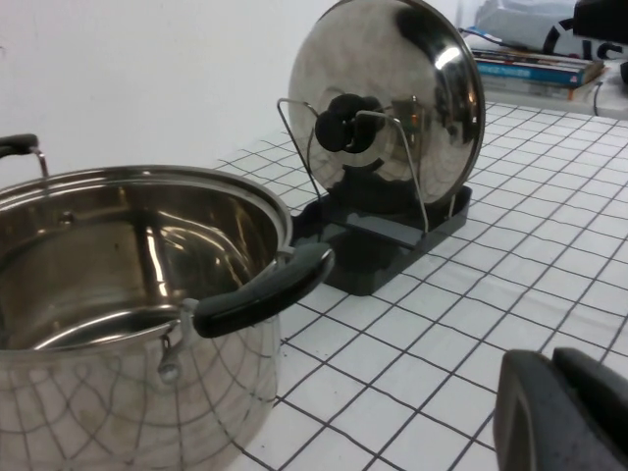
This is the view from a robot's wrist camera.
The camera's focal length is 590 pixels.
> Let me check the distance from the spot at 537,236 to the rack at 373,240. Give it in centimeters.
18.5
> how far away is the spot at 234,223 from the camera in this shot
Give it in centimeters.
43.0
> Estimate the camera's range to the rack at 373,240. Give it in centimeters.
57.4
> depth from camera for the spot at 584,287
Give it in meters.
0.541
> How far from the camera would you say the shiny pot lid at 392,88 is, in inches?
20.1
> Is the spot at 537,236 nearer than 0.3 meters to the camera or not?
no
